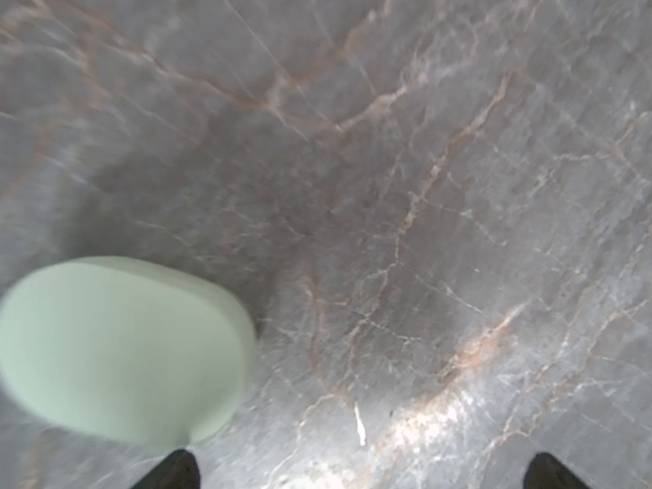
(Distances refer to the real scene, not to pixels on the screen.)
Can you estimate how far point (565, 399) is from point (389, 393)? Spell it out.

three inches

Give the depth of point (389, 393) relative to the camera. Spell it out.

five inches

Please determine how far apart point (528, 59) and point (619, 329) are. Spell it out.

four inches

how far apart point (404, 364) and point (483, 155)
Spell it out.

three inches

From where this photo was taken, how far away is point (404, 364)? Spell it out.

five inches

Along the viewing direction, how far away is point (528, 59)? Spell it out.

four inches

